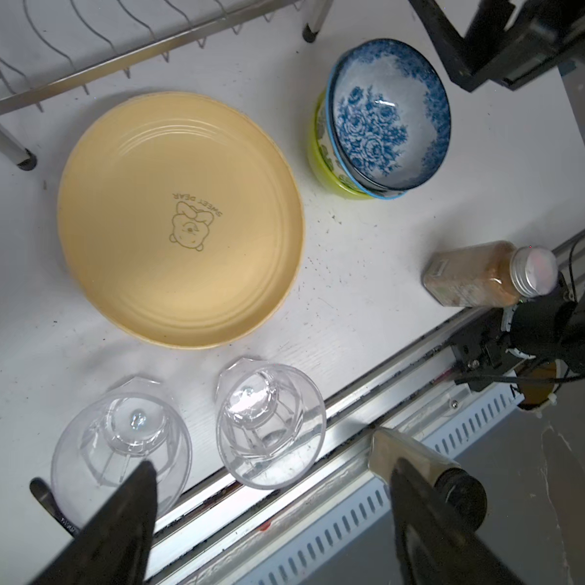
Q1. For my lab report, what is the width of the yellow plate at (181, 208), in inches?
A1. Around 7.9 in across.

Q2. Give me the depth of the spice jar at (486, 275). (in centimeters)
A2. Roughly 31.2 cm.

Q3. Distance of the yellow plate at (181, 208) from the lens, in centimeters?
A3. About 29.2 cm.

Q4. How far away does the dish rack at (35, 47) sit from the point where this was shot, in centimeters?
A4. That's 28.9 cm.

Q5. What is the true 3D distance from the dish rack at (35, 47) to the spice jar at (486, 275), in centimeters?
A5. Approximately 45.2 cm.

